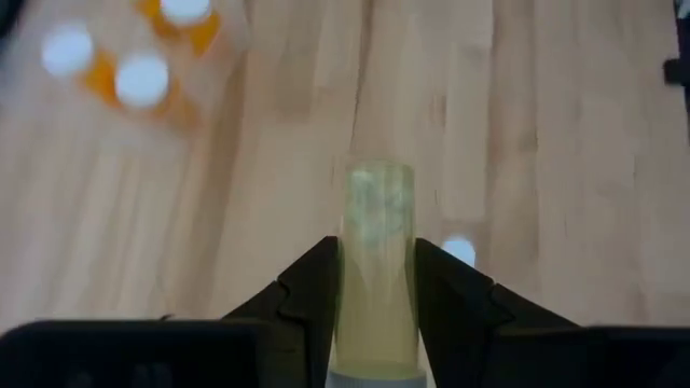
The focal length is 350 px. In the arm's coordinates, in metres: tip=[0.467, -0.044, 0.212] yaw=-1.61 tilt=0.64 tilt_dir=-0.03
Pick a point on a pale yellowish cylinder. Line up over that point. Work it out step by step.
Pale yellowish cylinder: at (378, 276)
Spot straight below the gripper: (379, 258)
Gap right in the image: about -0.002 m
Gap up in the image: about -0.006 m
Image right, in the arm's axes = (cos(yaw), sin(yaw)) = (cos(-1.61), sin(-1.61)) = (-0.039, -0.999)
Image up, in the arm's axes = (-sin(yaw), cos(yaw)) = (0.999, -0.039)
Move = gap right * image right + gap up * image up = -0.002 * (-0.039, -0.999) + (-0.006) * (0.999, -0.039) = (-0.006, 0.002) m
New position = tip + move = (0.467, -0.044) + (-0.006, 0.002) = (0.461, -0.042) m
Length of the move = sqrt((-0.006)^2 + 0.002^2) = 0.006 m
Lined up before moving (within 0.02 m)? 0.006 < 0.02, so yes
